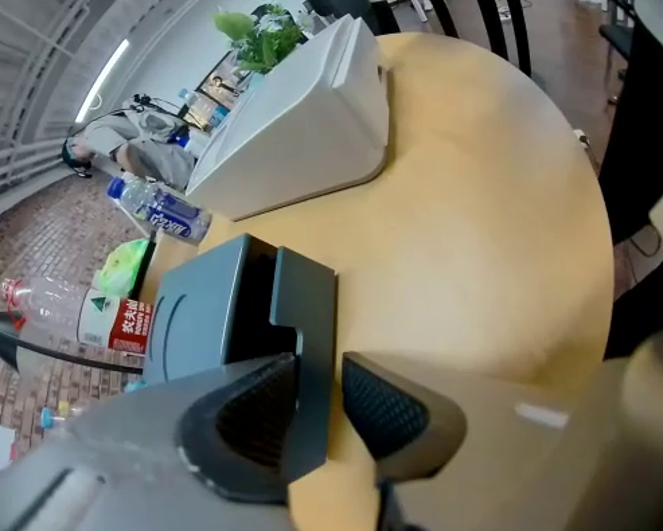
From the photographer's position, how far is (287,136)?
0.123 m

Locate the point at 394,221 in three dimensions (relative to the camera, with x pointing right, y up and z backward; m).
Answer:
(0.042, 0.029, -0.130)

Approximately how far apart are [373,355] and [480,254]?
0.079 meters

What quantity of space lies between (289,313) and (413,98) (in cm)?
21.2

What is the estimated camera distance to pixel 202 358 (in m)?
0.099

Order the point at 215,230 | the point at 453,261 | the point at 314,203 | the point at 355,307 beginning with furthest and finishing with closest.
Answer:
the point at 215,230, the point at 314,203, the point at 355,307, the point at 453,261

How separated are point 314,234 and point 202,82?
395.6 cm

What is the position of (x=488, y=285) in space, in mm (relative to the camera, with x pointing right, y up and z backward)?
(77, -11, -88)

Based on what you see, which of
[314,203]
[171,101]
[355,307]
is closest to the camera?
[355,307]

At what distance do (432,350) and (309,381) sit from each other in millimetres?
70

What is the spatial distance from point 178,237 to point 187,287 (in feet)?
0.968

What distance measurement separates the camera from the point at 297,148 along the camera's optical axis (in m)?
0.134

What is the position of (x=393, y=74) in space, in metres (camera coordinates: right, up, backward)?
(0.079, 0.220, -0.176)

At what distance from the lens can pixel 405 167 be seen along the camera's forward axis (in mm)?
137

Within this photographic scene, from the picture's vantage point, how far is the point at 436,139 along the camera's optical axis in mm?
127

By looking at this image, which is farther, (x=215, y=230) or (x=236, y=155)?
(x=215, y=230)

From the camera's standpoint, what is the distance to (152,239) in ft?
1.008

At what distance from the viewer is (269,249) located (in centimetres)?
11.6

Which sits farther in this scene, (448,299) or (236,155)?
(236,155)

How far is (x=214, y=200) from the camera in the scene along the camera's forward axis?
0.231 metres

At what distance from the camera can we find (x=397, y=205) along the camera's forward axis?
0.435 ft

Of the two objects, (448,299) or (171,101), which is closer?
(448,299)

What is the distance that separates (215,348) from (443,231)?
0.145 metres
